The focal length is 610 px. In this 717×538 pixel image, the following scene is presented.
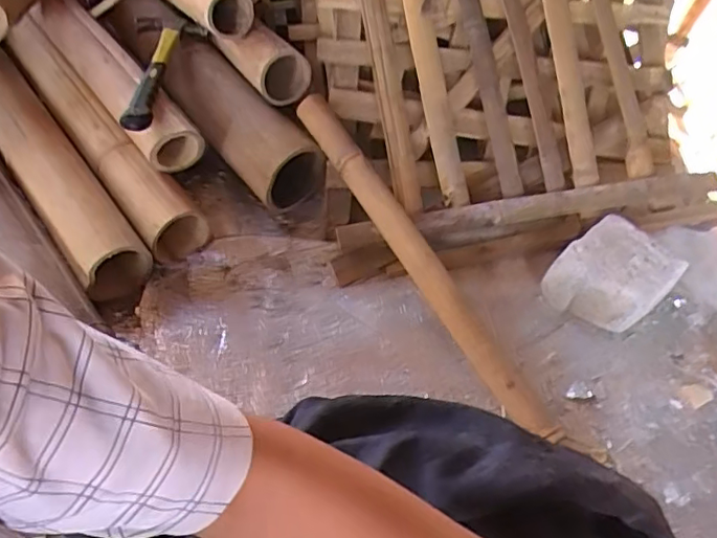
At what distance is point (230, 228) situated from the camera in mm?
801

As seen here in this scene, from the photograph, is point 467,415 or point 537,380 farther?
point 537,380

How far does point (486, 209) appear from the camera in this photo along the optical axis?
771 mm

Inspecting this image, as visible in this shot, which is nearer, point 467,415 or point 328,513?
point 328,513

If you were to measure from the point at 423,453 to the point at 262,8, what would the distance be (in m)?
0.790

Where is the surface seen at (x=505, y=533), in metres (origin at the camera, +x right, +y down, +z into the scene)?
(0.113, 0.203, 0.466)

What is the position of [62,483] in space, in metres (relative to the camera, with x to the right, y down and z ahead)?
(-0.123, 0.089, 0.253)

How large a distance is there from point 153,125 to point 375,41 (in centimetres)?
32.1

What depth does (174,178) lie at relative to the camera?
2.532 feet

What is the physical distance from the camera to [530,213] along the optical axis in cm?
78.7

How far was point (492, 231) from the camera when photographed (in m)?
0.825

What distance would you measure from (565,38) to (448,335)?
0.478m

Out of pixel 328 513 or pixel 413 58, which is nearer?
pixel 328 513

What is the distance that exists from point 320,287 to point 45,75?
493 mm

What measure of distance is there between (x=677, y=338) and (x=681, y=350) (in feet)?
0.051

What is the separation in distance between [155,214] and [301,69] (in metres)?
0.277

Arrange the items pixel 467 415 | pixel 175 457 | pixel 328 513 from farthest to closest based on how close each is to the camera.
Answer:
pixel 467 415
pixel 328 513
pixel 175 457

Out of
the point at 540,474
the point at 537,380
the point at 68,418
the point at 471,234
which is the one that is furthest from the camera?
the point at 471,234

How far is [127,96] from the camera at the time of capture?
2.480 ft

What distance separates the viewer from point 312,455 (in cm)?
34.3

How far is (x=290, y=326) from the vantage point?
0.720m

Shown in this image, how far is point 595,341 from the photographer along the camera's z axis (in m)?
0.755

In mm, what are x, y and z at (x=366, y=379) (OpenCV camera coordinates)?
(10, 125, 689)
